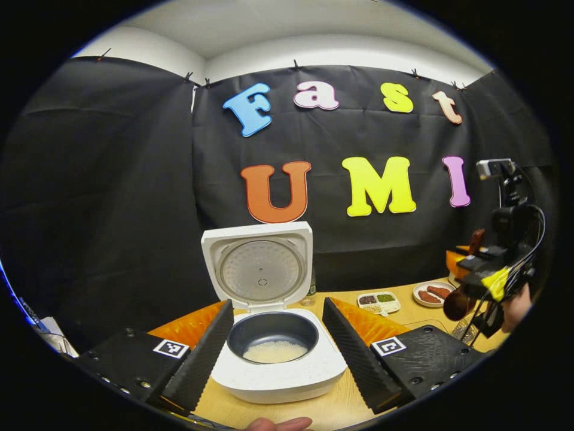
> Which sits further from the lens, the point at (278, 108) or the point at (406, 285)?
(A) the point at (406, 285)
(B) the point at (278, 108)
B
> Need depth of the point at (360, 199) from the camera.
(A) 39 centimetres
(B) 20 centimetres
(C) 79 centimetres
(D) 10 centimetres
C
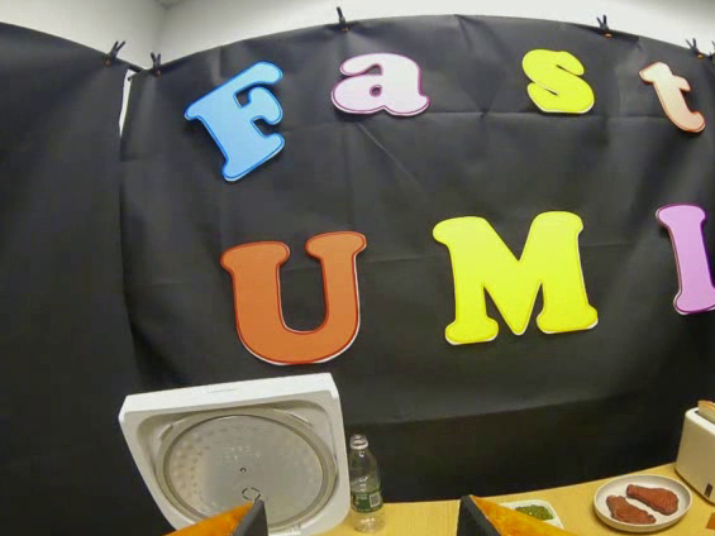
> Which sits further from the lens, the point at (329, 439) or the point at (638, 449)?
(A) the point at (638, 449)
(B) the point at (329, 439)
A
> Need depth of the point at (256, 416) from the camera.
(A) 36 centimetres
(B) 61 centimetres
A
